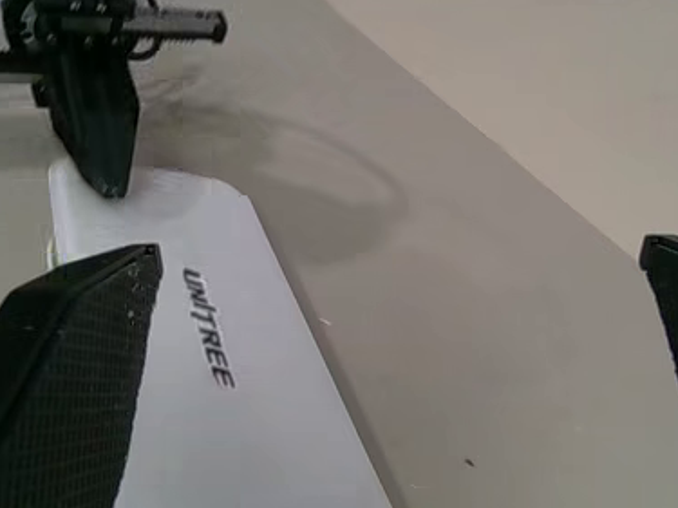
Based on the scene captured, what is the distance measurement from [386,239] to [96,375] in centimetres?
27.4

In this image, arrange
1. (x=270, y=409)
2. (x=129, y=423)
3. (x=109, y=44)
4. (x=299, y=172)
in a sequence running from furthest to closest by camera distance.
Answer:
1. (x=299, y=172)
2. (x=109, y=44)
3. (x=270, y=409)
4. (x=129, y=423)

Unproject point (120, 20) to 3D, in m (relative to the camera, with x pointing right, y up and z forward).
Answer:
(-0.088, 0.094, 0.284)

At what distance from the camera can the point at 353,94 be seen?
46.1 centimetres

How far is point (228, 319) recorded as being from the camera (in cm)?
25.3

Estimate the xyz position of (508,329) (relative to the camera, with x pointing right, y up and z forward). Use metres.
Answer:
(0.072, -0.032, 0.303)

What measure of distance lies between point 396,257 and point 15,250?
0.171m

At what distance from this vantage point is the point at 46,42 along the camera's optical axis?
0.280 metres

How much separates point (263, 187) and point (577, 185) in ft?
0.588

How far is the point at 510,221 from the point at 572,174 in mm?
70

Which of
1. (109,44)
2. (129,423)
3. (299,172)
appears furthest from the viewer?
(299,172)

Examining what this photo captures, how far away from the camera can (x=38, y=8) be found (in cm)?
27.3

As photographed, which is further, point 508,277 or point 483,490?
point 508,277

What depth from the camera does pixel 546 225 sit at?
0.371 m

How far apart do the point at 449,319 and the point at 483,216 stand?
0.086 meters

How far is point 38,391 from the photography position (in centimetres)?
6.6

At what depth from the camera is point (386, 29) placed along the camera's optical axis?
54.5 centimetres

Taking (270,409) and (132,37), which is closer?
(270,409)

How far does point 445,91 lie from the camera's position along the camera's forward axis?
477mm

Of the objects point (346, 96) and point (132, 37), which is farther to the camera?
point (346, 96)

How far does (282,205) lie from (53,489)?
0.296m

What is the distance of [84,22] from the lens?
279 millimetres

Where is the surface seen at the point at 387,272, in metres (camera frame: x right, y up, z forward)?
(0.022, -0.008, 0.327)
